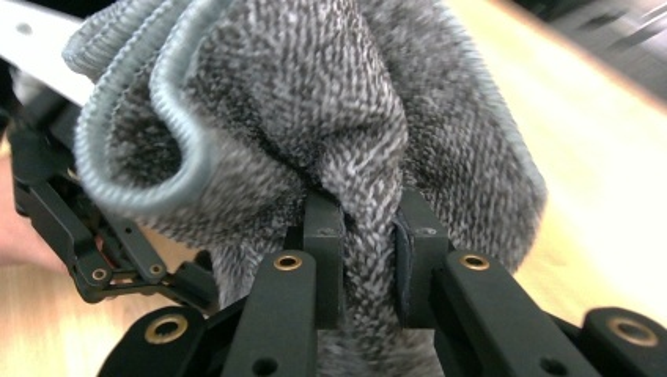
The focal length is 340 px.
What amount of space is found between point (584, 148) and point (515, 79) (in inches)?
3.61

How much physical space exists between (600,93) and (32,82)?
411 millimetres

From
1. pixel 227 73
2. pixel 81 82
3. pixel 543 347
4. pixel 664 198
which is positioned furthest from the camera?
pixel 664 198

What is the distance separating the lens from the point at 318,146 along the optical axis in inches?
3.33

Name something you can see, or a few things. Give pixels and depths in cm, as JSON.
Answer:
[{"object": "fabric", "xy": [315, 118], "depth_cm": 7.8}]

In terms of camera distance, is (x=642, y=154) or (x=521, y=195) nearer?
(x=521, y=195)

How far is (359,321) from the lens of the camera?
0.08 m

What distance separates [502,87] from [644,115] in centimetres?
12.0

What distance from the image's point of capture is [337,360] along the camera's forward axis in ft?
0.28

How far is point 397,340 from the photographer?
8.5cm

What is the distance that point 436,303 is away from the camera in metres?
0.07

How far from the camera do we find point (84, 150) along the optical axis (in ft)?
0.24

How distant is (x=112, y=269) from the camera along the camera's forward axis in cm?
15.0

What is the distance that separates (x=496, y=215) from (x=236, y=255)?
0.07m

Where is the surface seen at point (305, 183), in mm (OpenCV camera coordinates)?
(-7, -1, 94)

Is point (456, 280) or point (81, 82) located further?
point (81, 82)

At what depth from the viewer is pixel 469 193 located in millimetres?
97

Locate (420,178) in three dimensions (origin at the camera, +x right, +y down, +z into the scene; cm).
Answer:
(2.7, -0.3, 10.4)
